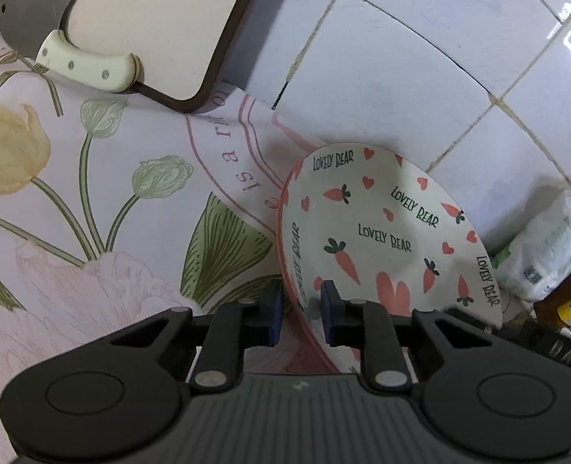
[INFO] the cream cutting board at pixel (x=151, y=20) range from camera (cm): 16.8
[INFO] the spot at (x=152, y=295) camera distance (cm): 14.5
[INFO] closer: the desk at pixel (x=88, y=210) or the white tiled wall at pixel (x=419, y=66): desk
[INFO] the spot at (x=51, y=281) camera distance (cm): 12.3
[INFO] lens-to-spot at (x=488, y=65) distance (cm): 17.3
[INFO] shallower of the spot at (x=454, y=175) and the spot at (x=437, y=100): spot at (x=437, y=100)
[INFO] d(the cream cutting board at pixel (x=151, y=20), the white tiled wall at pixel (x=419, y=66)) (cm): 20.5
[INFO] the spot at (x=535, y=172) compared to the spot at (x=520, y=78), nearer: spot at (x=520, y=78)
